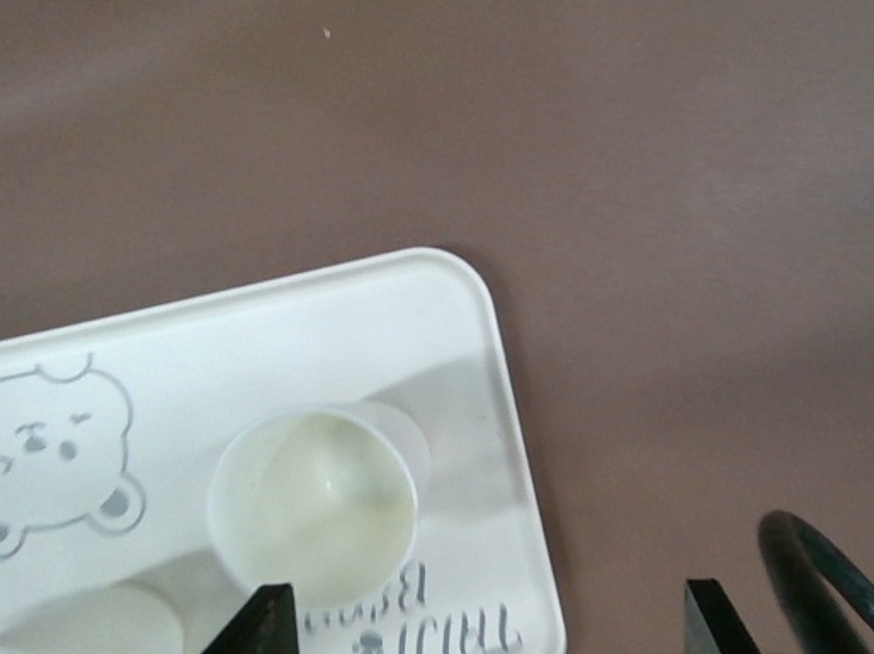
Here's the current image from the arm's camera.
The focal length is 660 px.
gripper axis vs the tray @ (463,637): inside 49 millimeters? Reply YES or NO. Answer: NO.
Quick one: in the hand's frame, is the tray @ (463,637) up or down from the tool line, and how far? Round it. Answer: Down: 10 centimeters.
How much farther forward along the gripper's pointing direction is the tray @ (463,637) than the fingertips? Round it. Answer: 15 centimeters.
